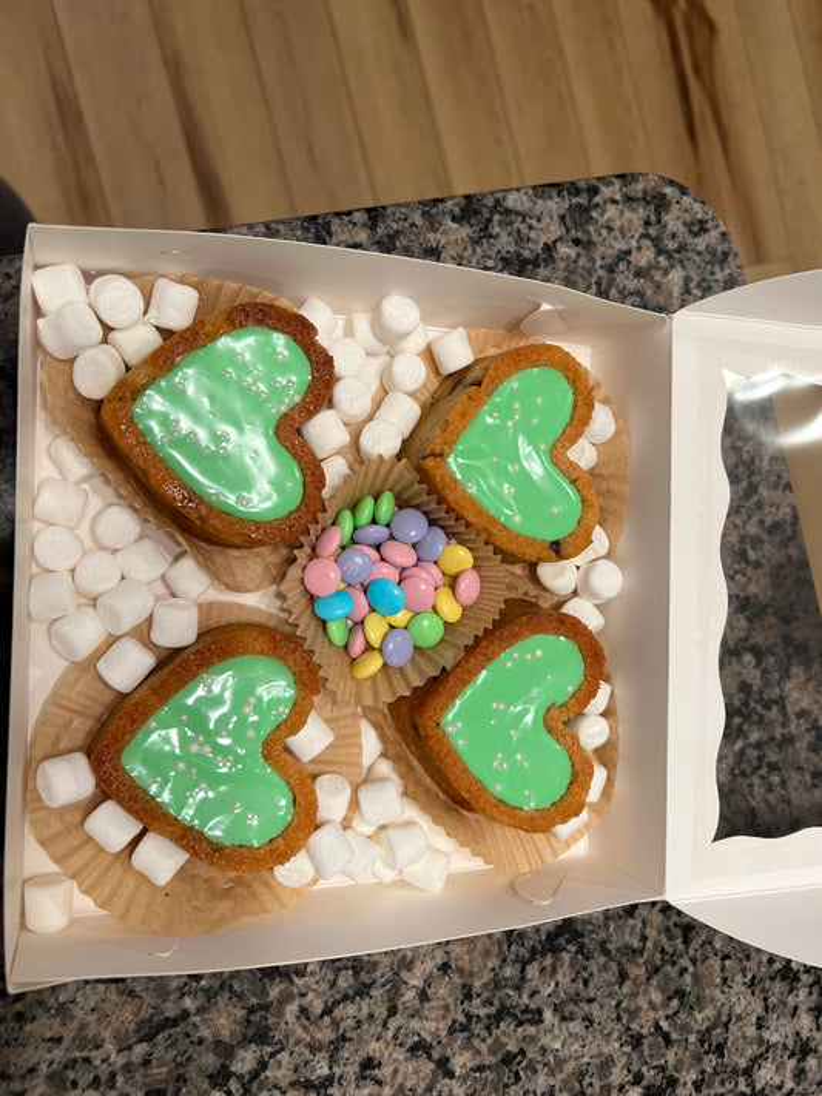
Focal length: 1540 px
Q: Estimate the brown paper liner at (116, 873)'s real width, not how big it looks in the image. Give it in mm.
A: 101
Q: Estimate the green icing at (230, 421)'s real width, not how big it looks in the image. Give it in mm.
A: 59
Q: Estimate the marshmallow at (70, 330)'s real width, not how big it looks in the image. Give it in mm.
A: 16
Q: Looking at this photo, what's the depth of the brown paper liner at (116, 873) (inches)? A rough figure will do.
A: 20
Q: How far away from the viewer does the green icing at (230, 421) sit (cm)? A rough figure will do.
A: 49
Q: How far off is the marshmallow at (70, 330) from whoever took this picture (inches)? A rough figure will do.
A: 19
